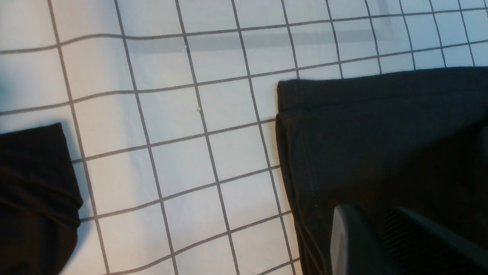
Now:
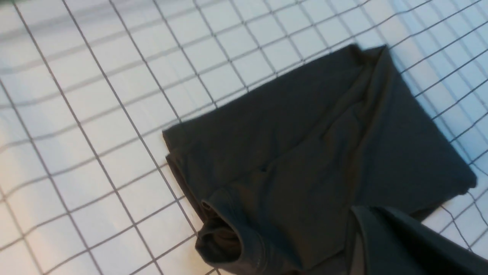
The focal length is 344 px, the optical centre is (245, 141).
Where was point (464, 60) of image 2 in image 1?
out of view
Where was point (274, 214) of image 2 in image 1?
out of view
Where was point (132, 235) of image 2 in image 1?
out of view
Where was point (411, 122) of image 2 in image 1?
out of view
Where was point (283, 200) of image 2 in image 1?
out of view
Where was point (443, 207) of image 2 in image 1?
out of view
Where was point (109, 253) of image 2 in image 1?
out of view
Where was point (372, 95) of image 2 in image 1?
out of view
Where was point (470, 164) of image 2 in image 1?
out of view
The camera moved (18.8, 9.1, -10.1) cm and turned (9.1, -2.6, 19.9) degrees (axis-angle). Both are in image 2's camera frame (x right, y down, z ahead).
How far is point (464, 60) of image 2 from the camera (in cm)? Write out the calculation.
In image 1: out of view, so can't triangulate
Depth ≈ 56.0 cm
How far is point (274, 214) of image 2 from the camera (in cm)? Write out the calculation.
In image 1: out of view, so can't triangulate
Depth ≈ 35.0 cm
